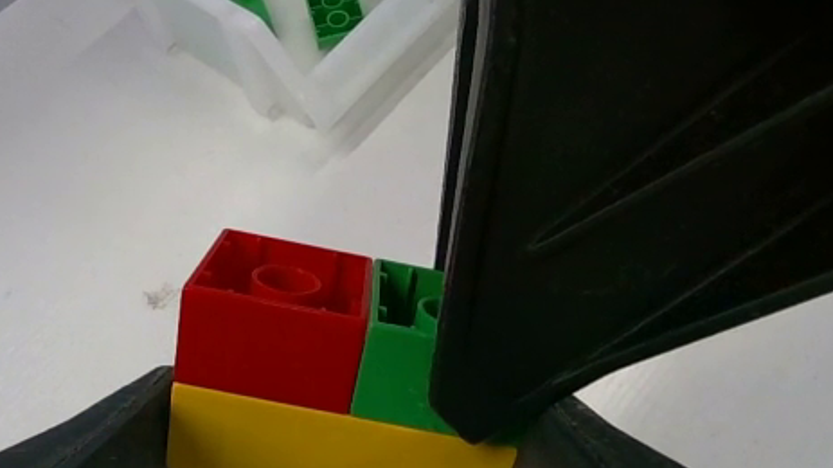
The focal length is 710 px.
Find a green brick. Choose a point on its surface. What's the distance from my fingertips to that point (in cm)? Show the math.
Where the fingertips would meet: pixel (338, 386), depth ≈ 14.9 cm
Green brick: pixel (333, 6), depth ≈ 41.7 cm
Ahead = object depth − fingertip depth = 41.7 − 14.9 = 26.8 cm
Right of the fingertips ≈ -1.3 cm
Down from the fingertips ≈ -19.5 cm
Distance = √(ahead² + right² + down²) = √(26.8² + (-1.3)² + (-19.5)²) = 33.2 cm
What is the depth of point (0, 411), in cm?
36.0
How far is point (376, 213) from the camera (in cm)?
38.6
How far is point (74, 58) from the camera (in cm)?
45.6
